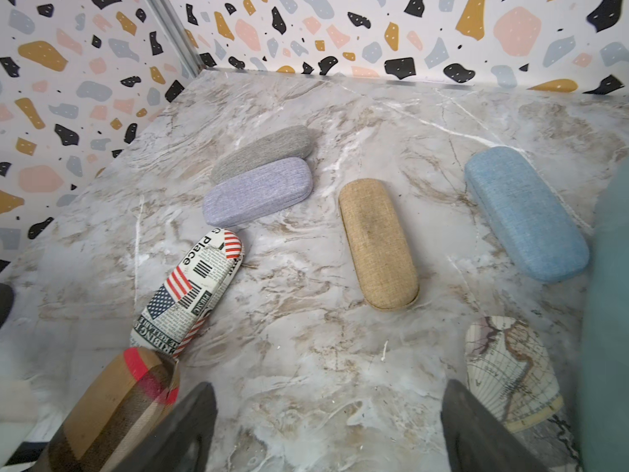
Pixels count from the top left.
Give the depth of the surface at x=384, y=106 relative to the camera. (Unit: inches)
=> The depth is 18.1in.
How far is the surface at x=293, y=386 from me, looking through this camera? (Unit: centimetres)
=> The camera is 27.9cm from the surface at x=293, y=386.
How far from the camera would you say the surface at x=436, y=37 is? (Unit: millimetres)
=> Estimated at 439mm.
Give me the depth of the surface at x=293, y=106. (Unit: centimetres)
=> The camera is 52.8cm from the surface at x=293, y=106.
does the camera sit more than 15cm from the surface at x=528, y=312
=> Yes
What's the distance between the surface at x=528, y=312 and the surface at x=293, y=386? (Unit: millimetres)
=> About 232mm apart.
